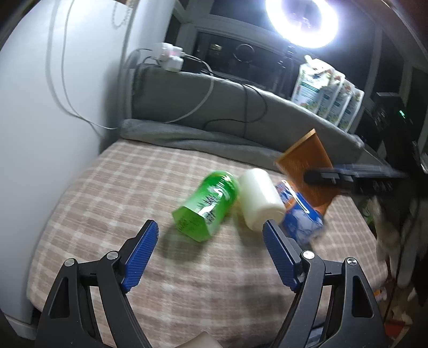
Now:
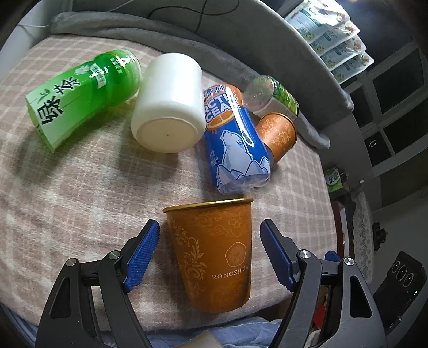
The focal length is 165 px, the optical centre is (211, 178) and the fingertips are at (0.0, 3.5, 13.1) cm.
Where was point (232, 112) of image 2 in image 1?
[294, 197]
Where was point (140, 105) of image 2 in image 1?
[252, 208]
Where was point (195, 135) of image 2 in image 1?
[282, 217]
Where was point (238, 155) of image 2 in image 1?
[305, 221]
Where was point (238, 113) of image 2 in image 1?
[297, 197]
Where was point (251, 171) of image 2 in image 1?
[314, 228]
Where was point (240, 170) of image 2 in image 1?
[309, 228]
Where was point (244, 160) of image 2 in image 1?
[308, 223]
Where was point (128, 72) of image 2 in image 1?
[235, 188]
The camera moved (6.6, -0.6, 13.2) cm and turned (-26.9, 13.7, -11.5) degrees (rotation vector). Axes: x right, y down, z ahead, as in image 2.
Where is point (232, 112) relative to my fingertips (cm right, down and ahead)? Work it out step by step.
Match in image 1: (294, 197)
Lens distortion: too large to triangulate
Depth by eye ≈ 16.9 cm
Right of the camera ≈ 2.3 cm
Down from the camera ≈ -7.2 cm
From the fingertips = (right, down, depth) − fingertips = (2.3, -7.2, 16.9) − (0.0, 3.5, 13.1) = (2.3, -10.7, 3.8) cm
Between the fingers? no
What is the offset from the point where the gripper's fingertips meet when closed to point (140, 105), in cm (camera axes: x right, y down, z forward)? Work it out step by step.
Match in image 1: (252, 208)
Lens distortion: too large to triangulate
Depth by eye ≈ 12.0 cm
Right of the camera ≈ -6.0 cm
Down from the camera ≈ -6.1 cm
From the fingertips = (right, down, depth) − fingertips = (-6.0, -6.1, 12.0) − (0.0, 3.5, 13.1) = (-6.0, -9.6, -1.1) cm
Between the fingers? no
